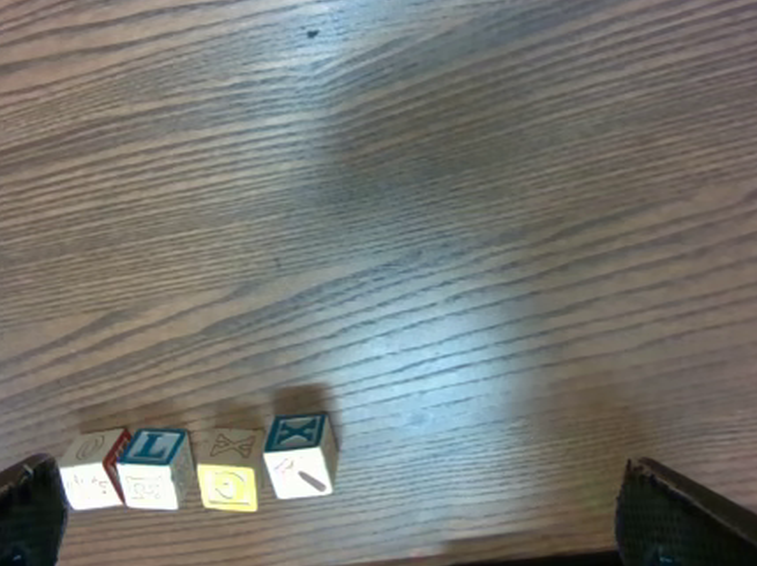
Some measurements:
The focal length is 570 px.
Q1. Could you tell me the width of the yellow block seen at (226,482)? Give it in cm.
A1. 3.0

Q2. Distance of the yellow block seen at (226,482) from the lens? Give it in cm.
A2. 29.4

